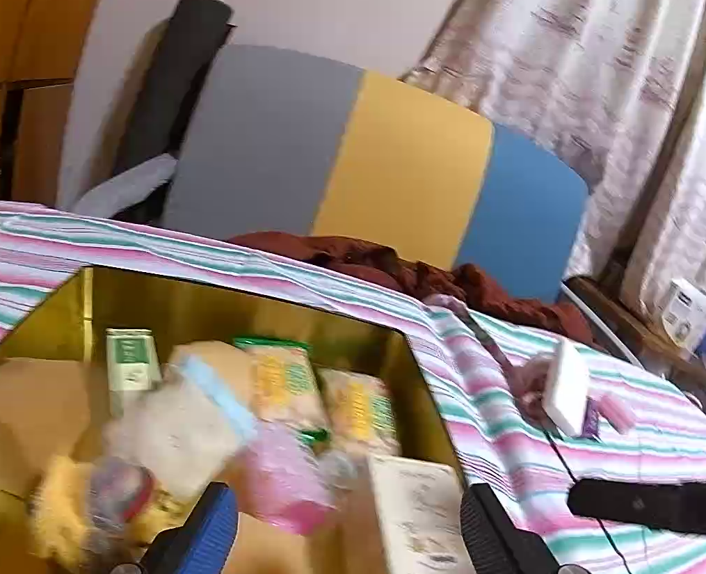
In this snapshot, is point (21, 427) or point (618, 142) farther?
point (618, 142)

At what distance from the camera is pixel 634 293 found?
1.24m

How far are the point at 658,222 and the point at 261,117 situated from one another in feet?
4.10

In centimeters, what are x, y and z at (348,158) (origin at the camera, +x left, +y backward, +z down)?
(0.9, -102.3, -31.9)

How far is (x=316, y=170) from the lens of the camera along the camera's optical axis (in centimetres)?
101.8

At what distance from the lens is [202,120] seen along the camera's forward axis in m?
0.96

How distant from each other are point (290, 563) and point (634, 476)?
43.5cm

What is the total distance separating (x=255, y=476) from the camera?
19.0 cm

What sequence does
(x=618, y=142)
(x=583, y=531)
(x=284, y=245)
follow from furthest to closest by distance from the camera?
(x=618, y=142), (x=284, y=245), (x=583, y=531)

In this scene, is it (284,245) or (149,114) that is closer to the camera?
(284,245)

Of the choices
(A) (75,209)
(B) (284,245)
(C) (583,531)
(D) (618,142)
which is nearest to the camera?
(C) (583,531)

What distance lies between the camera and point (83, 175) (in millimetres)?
1207

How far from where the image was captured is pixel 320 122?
1.00 m

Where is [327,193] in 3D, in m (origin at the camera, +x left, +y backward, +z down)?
(0.060, -1.034, -0.230)

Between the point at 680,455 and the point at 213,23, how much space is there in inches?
55.41

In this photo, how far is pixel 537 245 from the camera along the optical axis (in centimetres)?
116.1

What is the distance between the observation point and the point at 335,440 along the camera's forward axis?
0.842 feet

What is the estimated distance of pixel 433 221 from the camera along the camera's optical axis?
1085 millimetres

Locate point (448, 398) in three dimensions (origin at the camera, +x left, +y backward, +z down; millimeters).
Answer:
(-86, -367, 98)

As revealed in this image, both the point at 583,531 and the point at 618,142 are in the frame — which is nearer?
the point at 583,531

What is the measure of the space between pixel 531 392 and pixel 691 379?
139.6 centimetres

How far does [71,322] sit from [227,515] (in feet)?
0.86

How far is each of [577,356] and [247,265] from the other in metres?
0.39
